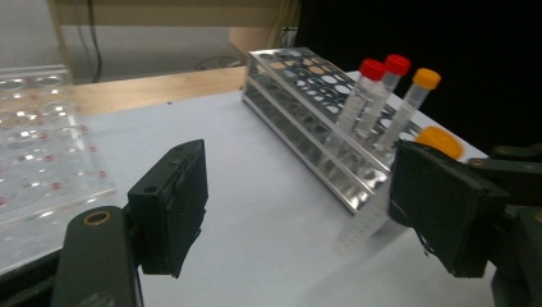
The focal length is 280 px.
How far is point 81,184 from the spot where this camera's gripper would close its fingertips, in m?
0.131

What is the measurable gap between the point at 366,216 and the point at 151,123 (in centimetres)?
26.2

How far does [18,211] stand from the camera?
0.468ft

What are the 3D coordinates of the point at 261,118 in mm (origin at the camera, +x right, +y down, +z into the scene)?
(-13, -48, 376)

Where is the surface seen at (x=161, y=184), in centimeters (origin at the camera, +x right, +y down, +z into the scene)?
(-2.7, 0.8, 6.7)

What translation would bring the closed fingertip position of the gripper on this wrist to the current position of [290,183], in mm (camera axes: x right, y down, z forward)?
(12, 25, 186)

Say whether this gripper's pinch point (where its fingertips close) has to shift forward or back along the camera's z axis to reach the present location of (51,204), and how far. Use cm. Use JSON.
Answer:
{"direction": "forward", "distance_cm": 3.6}

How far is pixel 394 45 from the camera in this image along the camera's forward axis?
1079mm

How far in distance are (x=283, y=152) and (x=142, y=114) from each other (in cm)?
17.2

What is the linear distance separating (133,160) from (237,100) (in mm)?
170

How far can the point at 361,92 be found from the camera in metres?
0.249

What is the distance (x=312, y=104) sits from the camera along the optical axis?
0.287 meters

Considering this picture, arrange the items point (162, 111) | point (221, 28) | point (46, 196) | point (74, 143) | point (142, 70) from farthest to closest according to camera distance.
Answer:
point (221, 28) > point (142, 70) > point (162, 111) > point (74, 143) > point (46, 196)

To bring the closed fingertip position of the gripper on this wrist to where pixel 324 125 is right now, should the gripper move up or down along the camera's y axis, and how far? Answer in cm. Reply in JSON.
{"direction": "up", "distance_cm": 3.8}

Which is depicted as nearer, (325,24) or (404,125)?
(404,125)

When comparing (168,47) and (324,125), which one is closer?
(324,125)

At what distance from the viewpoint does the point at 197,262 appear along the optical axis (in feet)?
0.705

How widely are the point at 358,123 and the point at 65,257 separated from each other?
0.860 ft

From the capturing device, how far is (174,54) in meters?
1.912

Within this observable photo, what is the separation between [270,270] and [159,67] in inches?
70.57

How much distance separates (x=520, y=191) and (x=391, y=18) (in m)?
1.109

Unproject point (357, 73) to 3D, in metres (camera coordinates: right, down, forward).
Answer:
(0.175, -0.162, 0.560)

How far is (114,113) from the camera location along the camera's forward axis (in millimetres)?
317

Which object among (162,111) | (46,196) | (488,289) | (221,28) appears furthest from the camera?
(221,28)

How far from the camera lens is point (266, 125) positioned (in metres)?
0.365

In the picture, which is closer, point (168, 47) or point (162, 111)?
point (162, 111)

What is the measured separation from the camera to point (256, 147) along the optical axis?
0.330 m
